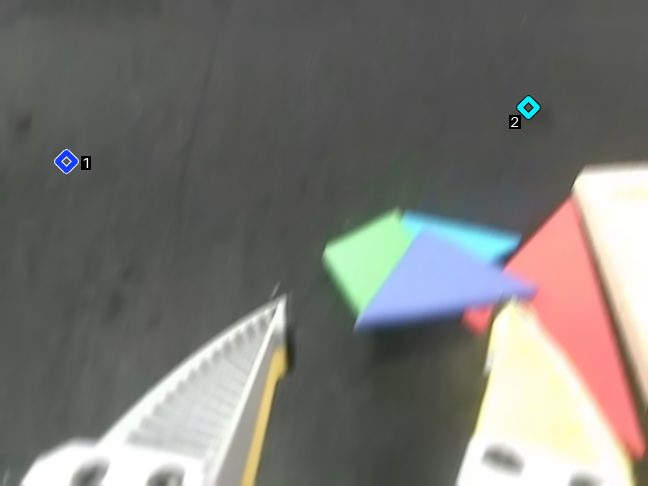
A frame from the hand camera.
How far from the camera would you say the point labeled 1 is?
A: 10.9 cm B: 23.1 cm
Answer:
B
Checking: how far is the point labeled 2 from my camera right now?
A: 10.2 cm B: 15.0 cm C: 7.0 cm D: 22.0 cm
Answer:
D
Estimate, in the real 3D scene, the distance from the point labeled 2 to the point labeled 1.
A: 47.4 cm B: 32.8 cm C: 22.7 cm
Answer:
C
